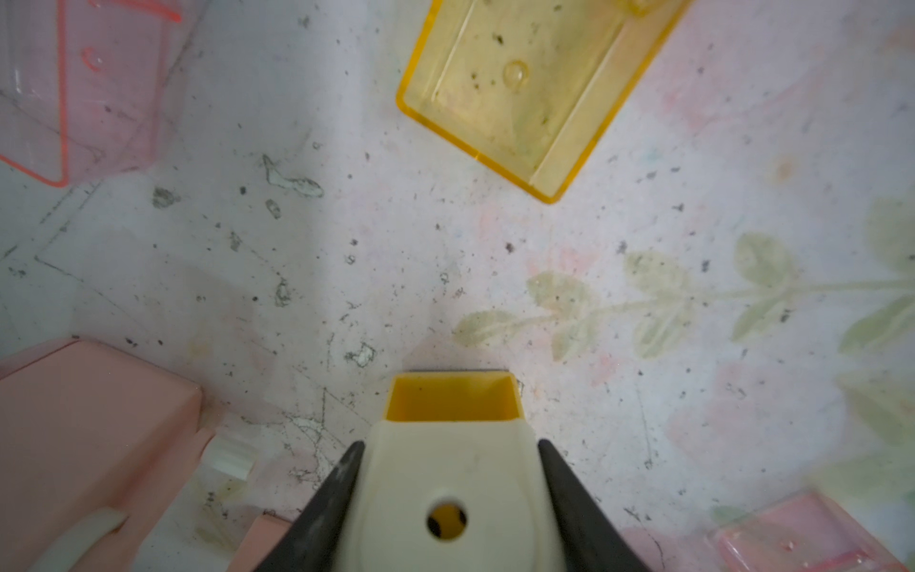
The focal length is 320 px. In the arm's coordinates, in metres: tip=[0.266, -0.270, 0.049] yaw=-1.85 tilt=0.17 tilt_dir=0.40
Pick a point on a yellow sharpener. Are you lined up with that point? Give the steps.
Yellow sharpener: at (421, 465)
Going straight down, the gripper lands at: (460, 383)
Error right in the picture: about -0.005 m
Error up in the picture: about 0.014 m (measured in the arm's xy plane; from this camera angle, the point appears below the landing spot)
Picture right, in the arm's axes = (cos(yaw), sin(yaw)) = (cos(-1.85), sin(-1.85)) = (-0.276, -0.961)
Picture up, in the arm's axes = (-sin(yaw), cos(yaw)) = (0.961, -0.276)
Move = error right * picture right + error up * picture up = -0.005 * (-0.276, -0.961) + 0.014 * (0.961, -0.276) = (0.015, 0.001) m
Goal = tip + move = (0.266, -0.270) + (0.015, 0.001) = (0.281, -0.269) m
Length of the move = sqrt(0.015^2 + 0.001^2) = 0.015 m
Lined up (within 0.02 m)? 0.015 < 0.02, so yes
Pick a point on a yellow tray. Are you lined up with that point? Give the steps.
Yellow tray: at (520, 98)
Going straight down, the gripper lands at: (460, 383)
Error right in the picture: about 0.018 m
Error up in the picture: about 0.095 m
Picture right, in the arm's axes = (cos(yaw), sin(yaw)) = (cos(-1.85), sin(-1.85)) = (-0.276, -0.961)
Picture up, in the arm's axes = (-sin(yaw), cos(yaw)) = (0.961, -0.276)
Move = error right * picture right + error up * picture up = 0.018 * (-0.276, -0.961) + 0.095 * (0.961, -0.276) = (0.086, -0.044) m
Goal = tip + move = (0.266, -0.270) + (0.086, -0.044) = (0.352, -0.314) m
Length of the move = sqrt(0.086^2 + (-0.044)^2) = 0.097 m
Lined up (within 0.02 m)? 0.097 >= 0.02, so no
